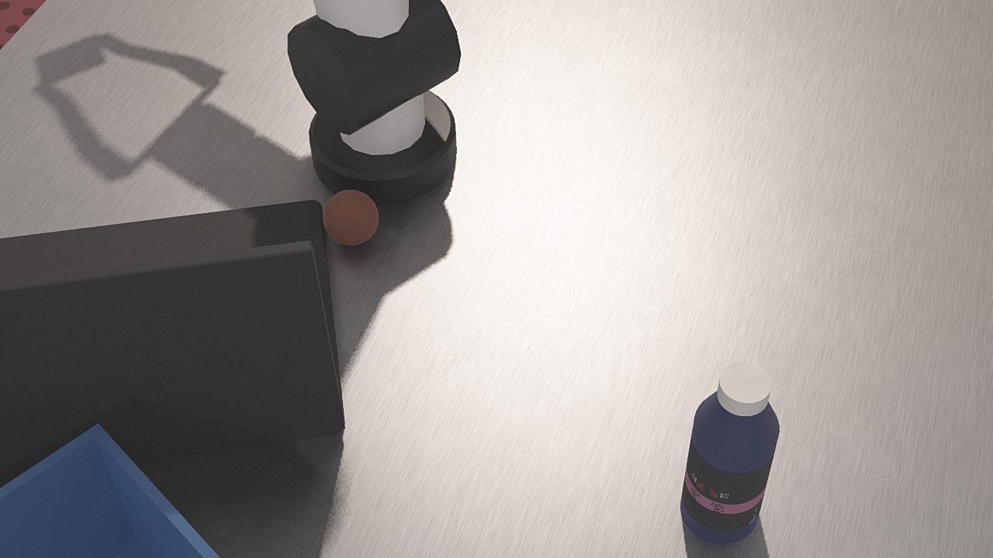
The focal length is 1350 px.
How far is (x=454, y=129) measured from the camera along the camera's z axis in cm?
108.5

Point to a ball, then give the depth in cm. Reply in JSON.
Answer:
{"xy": [351, 217], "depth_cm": 101.4}

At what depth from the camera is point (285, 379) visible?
2.820ft

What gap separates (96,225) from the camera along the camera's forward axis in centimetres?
106.4

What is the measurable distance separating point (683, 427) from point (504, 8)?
1.589ft

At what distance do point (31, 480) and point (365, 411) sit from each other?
24.7 cm

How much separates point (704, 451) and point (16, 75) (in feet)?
2.377

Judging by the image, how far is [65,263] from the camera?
102.2 centimetres

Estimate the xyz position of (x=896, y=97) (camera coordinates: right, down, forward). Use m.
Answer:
(0.342, -0.155, 1.150)

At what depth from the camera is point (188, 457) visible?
3.011 ft

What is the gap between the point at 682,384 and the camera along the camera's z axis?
95.2 cm

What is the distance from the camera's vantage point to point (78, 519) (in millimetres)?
818

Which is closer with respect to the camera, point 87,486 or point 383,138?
point 87,486

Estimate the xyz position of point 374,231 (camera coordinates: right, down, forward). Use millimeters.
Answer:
(-94, -37, 1033)

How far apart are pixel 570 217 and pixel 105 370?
1.302 ft

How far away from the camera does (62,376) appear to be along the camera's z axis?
81.7cm

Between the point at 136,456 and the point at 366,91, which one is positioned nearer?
the point at 136,456

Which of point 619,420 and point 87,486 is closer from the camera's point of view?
point 87,486
